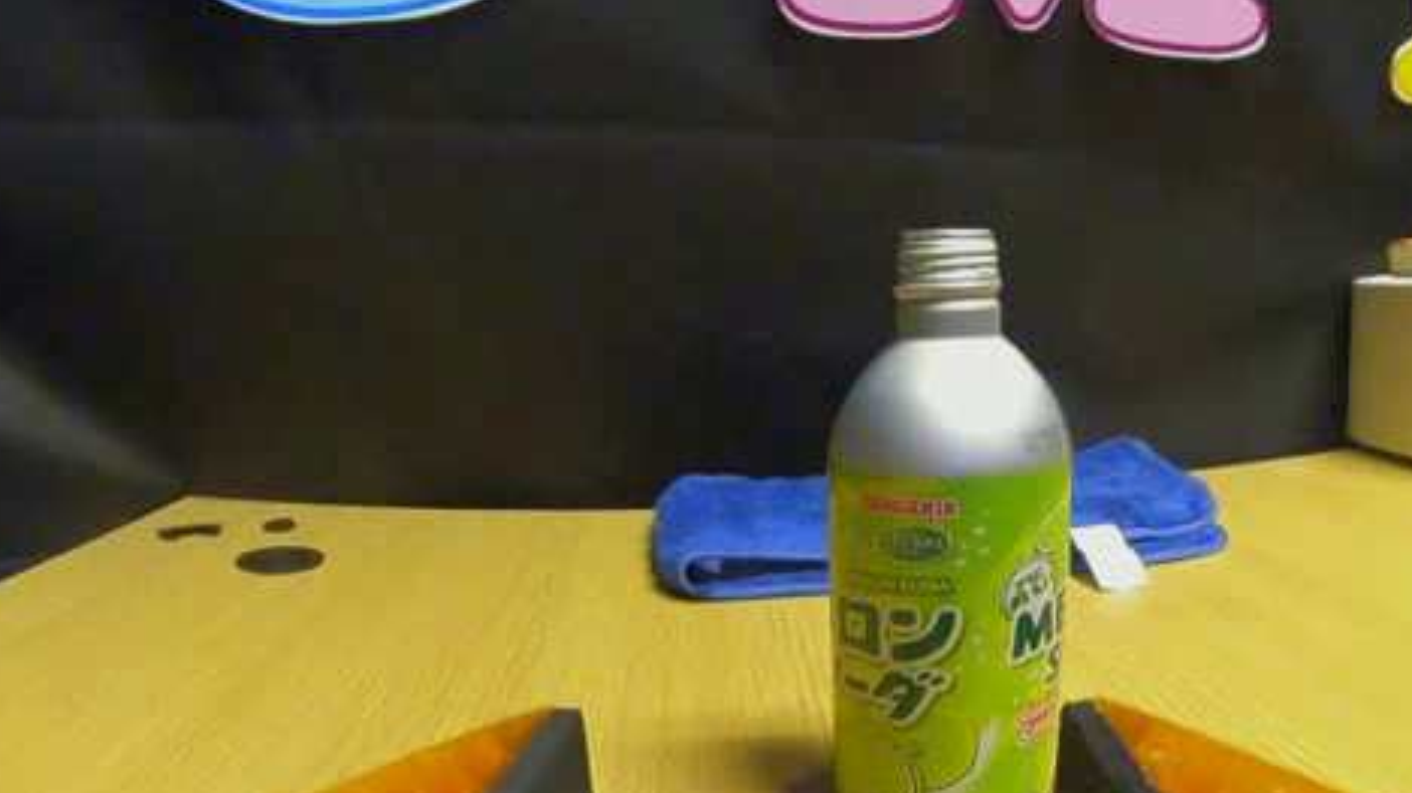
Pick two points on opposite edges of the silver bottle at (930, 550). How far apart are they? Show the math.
Physical size ~ 5.9 cm
Opposite edges: (831, 550), (1066, 550)
Size in the image = 1066 - 831 = 235 px
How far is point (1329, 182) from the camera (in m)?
0.762
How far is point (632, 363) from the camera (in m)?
0.657
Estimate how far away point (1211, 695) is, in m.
0.348
